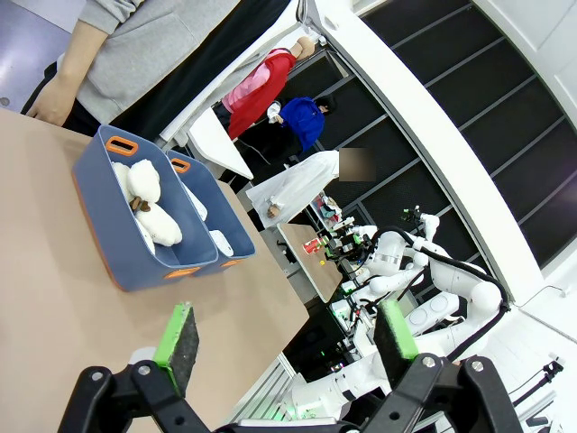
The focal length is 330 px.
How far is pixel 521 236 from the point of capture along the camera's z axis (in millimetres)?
3124

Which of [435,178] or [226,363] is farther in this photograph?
[435,178]

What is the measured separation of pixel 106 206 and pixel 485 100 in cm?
441.6

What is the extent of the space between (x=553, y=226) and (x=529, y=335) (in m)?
1.567

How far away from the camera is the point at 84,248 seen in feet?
1.374

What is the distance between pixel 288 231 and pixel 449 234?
7.755 ft

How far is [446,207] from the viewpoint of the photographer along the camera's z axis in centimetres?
363.2

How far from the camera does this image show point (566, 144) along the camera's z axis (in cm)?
300.8

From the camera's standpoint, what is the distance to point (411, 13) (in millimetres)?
3954

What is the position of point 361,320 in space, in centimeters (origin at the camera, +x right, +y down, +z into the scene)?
(58.9, 78.5, 247.0)

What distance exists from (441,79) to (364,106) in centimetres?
113.0

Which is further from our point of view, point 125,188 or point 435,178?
point 435,178

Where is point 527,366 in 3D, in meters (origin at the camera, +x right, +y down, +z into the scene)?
(1.893, 1.144, 1.898)

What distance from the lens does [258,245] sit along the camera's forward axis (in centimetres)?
110.5

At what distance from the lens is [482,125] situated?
346.2 centimetres

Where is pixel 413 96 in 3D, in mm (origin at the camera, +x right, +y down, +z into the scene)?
(1632, -1614, 3828)

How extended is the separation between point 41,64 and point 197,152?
7.114 feet

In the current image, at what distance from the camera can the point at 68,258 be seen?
380 mm

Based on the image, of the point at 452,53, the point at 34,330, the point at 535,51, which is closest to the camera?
the point at 34,330

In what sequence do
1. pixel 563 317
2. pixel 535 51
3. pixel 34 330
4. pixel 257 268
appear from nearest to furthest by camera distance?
pixel 34 330 → pixel 257 268 → pixel 563 317 → pixel 535 51

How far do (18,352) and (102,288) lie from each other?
17.8 cm

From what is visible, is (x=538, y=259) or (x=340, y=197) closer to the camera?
(x=538, y=259)

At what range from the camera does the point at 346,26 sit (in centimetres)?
431.4
